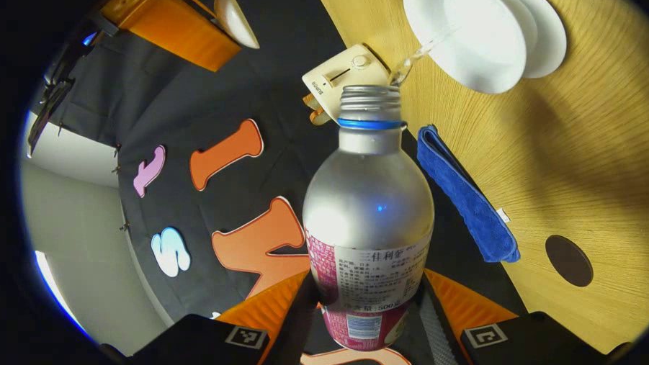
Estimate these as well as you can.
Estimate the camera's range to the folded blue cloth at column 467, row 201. Looking through the camera, the folded blue cloth at column 467, row 201 is about 385 millimeters away.
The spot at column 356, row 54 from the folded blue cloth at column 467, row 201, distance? The direct distance between the spot at column 356, row 54 and the folded blue cloth at column 467, row 201 works out to 431 millimeters.
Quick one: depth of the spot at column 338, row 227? The spot at column 338, row 227 lies at roughly 89 millimeters from the camera.
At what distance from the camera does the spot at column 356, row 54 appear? The spot at column 356, row 54 has a depth from the camera of 437 millimeters.
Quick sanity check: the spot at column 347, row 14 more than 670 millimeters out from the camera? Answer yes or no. No.
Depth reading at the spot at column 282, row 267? The distance from the camera to the spot at column 282, row 267 is 617 millimeters.
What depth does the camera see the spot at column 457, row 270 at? The spot at column 457, row 270 lies at roughly 481 millimeters from the camera.
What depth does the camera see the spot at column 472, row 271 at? The photo places the spot at column 472, row 271 at a depth of 467 millimeters.
